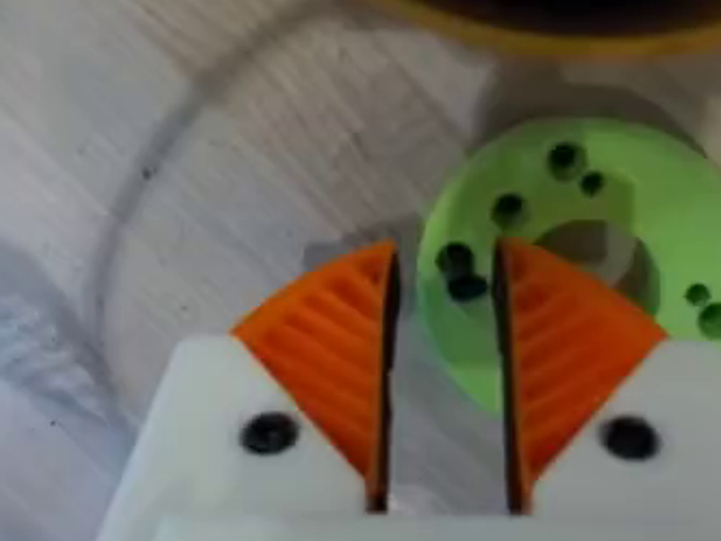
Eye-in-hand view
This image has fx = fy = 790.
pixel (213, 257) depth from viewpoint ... 237 mm.
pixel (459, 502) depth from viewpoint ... 249 mm.
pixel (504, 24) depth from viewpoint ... 118 mm.
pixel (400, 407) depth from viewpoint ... 242 mm.
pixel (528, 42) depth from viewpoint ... 110 mm.
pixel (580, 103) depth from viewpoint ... 208 mm.
